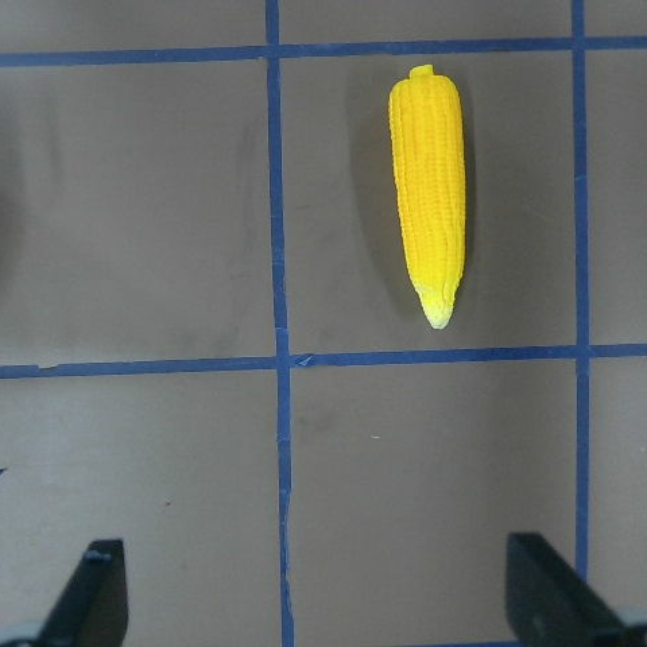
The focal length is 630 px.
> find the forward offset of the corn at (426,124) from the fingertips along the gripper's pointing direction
Approx. 296 millimeters.
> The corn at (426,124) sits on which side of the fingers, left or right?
The answer is right.
